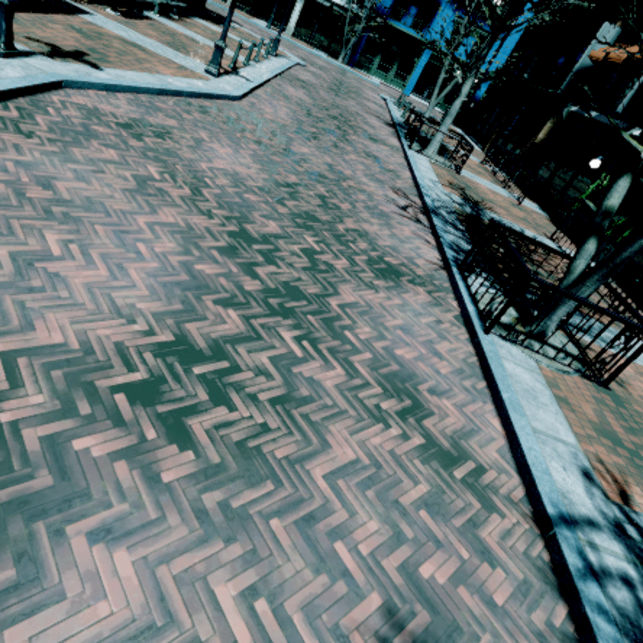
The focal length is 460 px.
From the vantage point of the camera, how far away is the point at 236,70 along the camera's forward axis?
1425cm

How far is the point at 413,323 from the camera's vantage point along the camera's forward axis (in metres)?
6.21

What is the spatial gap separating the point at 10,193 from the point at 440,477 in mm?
5028

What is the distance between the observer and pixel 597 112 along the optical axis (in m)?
17.8

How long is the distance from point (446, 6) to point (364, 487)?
39.2 m

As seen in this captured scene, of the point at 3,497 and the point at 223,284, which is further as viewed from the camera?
the point at 223,284

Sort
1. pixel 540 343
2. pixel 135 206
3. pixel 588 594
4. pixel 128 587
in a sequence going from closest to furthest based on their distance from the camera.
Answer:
pixel 128 587
pixel 588 594
pixel 135 206
pixel 540 343

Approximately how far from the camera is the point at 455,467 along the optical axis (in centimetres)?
439

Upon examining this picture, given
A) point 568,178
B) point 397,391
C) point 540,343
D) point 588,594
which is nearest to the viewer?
point 588,594

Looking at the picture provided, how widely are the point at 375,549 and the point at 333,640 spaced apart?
688mm

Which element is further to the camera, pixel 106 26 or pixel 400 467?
pixel 106 26

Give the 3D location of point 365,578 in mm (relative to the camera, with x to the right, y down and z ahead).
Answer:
(280, 1648, 3165)

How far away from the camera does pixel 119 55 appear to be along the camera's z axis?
9.89 meters

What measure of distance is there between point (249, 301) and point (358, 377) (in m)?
1.39

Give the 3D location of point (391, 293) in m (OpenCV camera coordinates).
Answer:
(1.00, -0.43, 6.65)

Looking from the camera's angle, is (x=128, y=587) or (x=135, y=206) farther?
(x=135, y=206)

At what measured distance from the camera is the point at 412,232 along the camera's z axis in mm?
9237

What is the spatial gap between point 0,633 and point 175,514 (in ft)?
3.15

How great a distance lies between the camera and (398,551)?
3.44 metres

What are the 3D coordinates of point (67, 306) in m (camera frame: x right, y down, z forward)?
(-2.11, -0.14, 3.77)

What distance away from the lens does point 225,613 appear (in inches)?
104

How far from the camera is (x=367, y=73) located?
117ft

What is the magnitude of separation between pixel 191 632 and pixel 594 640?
9.13 ft
